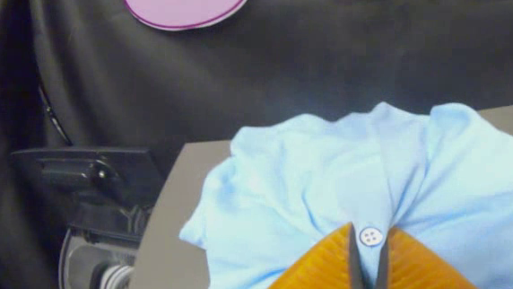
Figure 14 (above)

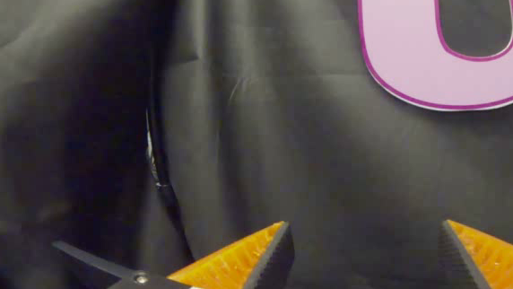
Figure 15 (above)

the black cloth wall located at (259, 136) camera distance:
383 millimeters
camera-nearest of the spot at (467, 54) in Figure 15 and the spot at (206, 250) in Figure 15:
the spot at (467, 54) in Figure 15
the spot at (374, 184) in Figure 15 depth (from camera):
345 millimeters
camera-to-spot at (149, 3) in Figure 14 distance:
438 millimeters
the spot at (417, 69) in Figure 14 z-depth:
422 millimeters
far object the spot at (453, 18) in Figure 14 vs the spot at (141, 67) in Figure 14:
the spot at (141, 67) in Figure 14
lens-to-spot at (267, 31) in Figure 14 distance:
435 millimeters
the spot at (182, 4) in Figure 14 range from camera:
428 millimeters
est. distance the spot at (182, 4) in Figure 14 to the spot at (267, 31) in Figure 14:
158 millimeters
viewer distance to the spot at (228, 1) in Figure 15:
360 millimeters
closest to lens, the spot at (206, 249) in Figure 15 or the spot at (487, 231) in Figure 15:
the spot at (487, 231) in Figure 15
